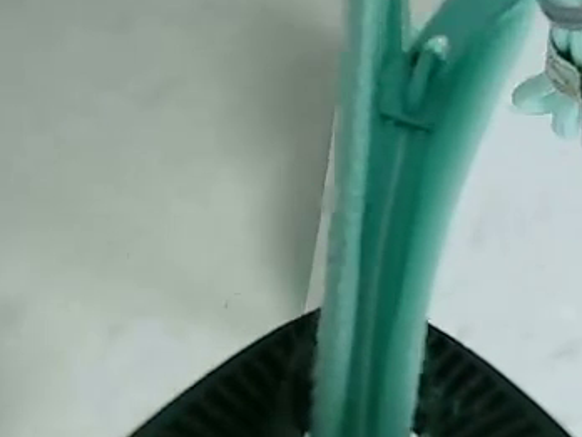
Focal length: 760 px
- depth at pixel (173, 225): 304 mm
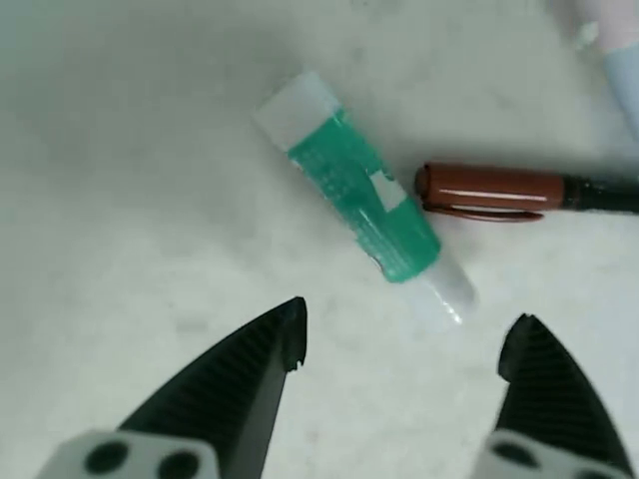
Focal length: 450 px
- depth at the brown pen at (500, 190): 160 mm
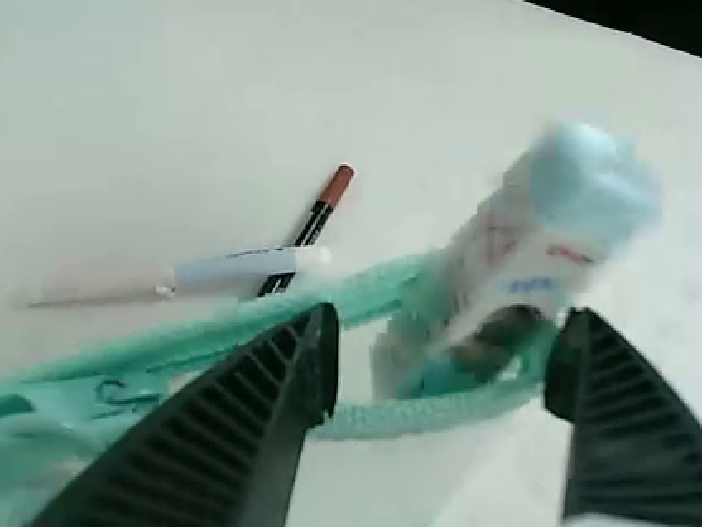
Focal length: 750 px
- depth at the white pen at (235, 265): 359 mm
